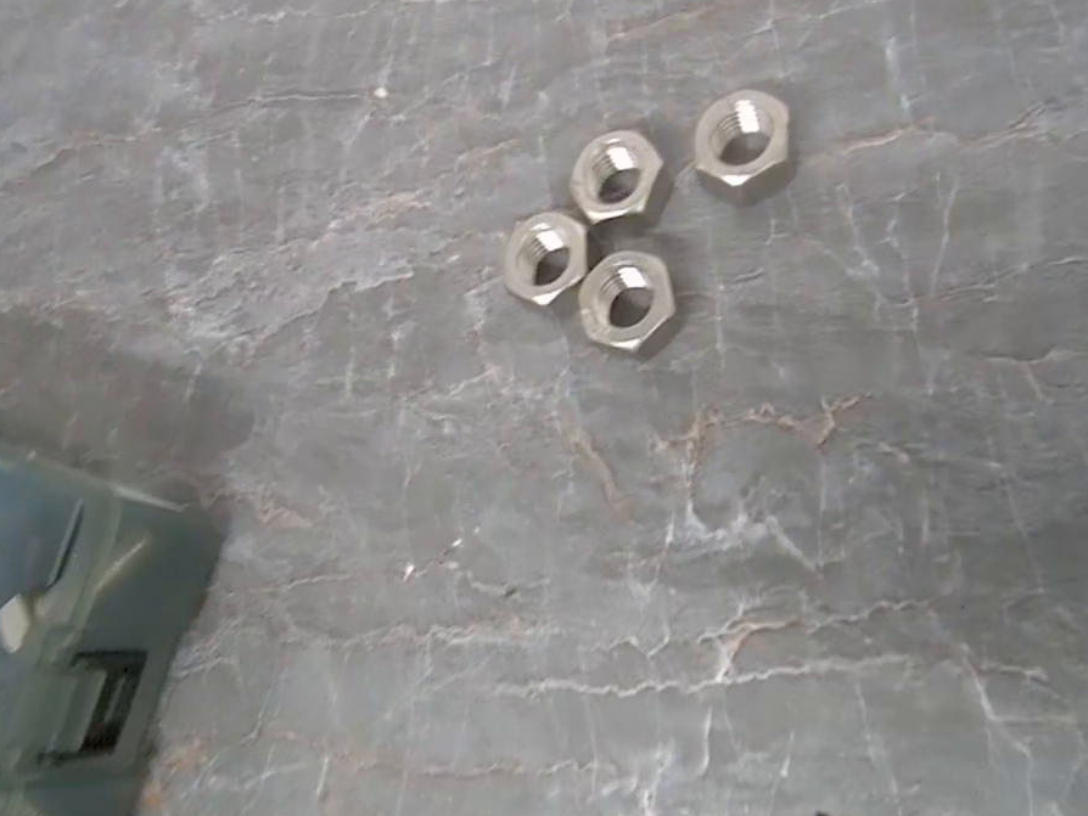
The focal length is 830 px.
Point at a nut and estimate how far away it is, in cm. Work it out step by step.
Pixel: (746, 123)
Edge pixels: (741, 90), (744, 201)
Span in the image = sqrt((744 - 741)^2 + (201 - 90)^2) = 111 px
True span: about 2.7 cm
Distance = focal length * true span / span in the image = 830 * 2.7 / 111 = 20.2 cm
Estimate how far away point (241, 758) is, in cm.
23.3
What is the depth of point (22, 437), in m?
0.297
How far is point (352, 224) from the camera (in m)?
0.263
